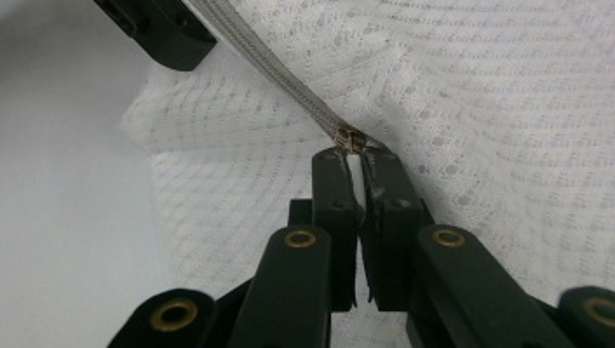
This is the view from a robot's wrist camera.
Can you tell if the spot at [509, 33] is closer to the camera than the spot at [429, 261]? No
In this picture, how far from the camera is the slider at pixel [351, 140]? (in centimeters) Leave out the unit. 9.9
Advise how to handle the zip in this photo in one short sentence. Grip the pull firmly and draw it smoothly along the line of the teeth.
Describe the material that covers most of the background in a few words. White textured mesh fabric
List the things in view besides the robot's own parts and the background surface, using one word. Zipper
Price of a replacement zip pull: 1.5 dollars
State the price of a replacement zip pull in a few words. 1.5 dollars
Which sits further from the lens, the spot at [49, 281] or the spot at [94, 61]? spot at [94, 61]
